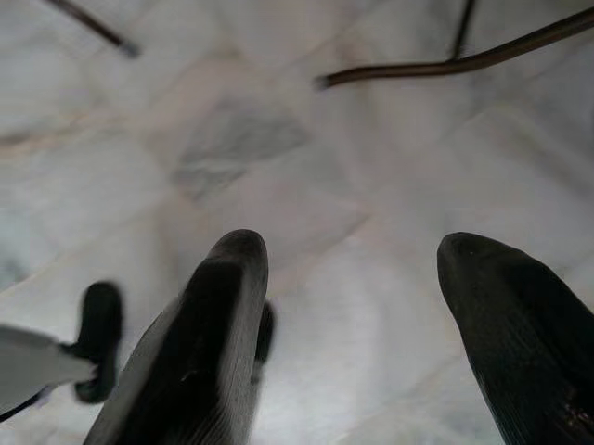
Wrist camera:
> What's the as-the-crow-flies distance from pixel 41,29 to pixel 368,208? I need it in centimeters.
Around 79.6 cm.
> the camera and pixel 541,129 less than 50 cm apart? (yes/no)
No
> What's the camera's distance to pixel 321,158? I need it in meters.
It's 0.710 m away.
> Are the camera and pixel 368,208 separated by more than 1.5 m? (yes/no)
No
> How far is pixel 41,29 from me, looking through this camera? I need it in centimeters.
The camera is 79.7 cm from pixel 41,29.
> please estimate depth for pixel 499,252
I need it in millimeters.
The camera is 79 mm from pixel 499,252.
